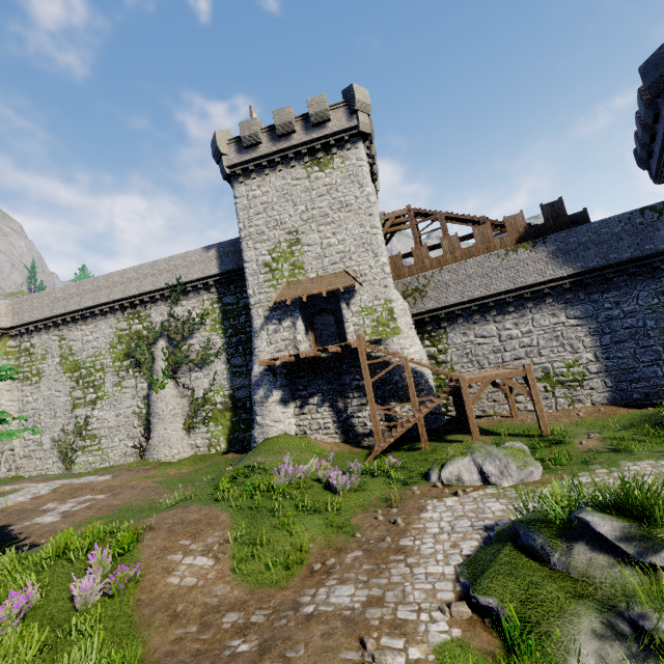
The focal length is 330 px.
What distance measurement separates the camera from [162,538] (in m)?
9.20

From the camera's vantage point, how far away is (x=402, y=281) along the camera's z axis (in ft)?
75.9

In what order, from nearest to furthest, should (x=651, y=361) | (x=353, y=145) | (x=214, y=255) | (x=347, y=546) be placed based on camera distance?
(x=347, y=546), (x=651, y=361), (x=353, y=145), (x=214, y=255)

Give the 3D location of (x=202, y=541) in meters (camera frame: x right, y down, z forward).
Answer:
(-3.49, 5.64, 8.96)

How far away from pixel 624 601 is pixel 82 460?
3458 centimetres

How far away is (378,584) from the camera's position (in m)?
6.82

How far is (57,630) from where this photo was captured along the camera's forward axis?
21.2ft

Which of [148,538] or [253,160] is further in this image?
[253,160]

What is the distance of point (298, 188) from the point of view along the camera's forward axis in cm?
2317

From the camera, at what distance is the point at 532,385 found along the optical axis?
49.8ft

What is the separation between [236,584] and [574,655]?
6257 millimetres

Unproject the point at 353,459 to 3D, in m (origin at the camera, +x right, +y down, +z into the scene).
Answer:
(1.14, 6.79, 17.73)

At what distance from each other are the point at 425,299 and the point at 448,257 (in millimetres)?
3242

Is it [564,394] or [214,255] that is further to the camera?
[214,255]

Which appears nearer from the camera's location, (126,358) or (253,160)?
(253,160)

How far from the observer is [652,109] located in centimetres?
1777

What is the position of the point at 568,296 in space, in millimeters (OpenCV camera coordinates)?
(13574, -2059, 19094)

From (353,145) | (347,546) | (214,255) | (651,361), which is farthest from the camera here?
(214,255)

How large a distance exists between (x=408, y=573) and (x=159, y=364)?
2492 centimetres

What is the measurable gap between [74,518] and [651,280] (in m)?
31.1

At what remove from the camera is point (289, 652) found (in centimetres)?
516

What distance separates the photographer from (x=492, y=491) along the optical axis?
10.7 m

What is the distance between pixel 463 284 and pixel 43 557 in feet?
72.9
